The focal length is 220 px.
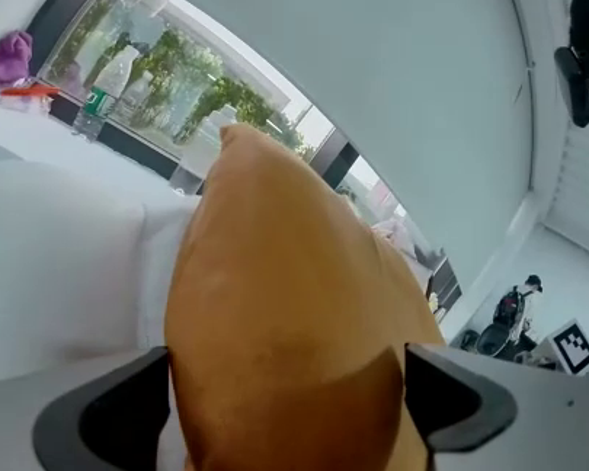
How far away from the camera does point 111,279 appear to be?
5.97 inches

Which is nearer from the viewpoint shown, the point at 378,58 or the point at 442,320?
the point at 378,58

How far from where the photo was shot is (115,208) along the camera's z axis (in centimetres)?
17.6

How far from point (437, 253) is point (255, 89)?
4.135ft

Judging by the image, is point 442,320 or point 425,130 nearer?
point 425,130

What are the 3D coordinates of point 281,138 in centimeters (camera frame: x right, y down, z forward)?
(-4.9, -36.3, 78.6)

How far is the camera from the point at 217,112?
1.552 feet

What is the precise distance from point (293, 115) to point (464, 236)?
4.628 ft

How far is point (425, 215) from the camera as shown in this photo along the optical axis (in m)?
0.96

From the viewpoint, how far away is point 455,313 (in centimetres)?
216.4

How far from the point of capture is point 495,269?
2.04 m

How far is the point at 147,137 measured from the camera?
2.015ft

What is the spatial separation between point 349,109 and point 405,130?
0.847 ft

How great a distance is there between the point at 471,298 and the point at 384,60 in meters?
2.71

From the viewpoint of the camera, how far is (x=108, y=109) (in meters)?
0.36

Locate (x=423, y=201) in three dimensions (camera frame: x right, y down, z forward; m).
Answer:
(0.584, -0.158, 0.905)

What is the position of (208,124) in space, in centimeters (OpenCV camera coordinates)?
(-20.1, -26.3, 46.8)

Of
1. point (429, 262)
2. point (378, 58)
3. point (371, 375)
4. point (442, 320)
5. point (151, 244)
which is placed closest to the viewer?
point (371, 375)

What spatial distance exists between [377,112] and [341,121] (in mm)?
148

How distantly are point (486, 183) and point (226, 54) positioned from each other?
165.5 cm

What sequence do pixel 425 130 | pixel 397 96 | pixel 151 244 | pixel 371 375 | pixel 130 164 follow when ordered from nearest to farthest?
pixel 371 375 → pixel 151 244 → pixel 130 164 → pixel 397 96 → pixel 425 130

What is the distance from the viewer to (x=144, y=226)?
19.8 centimetres
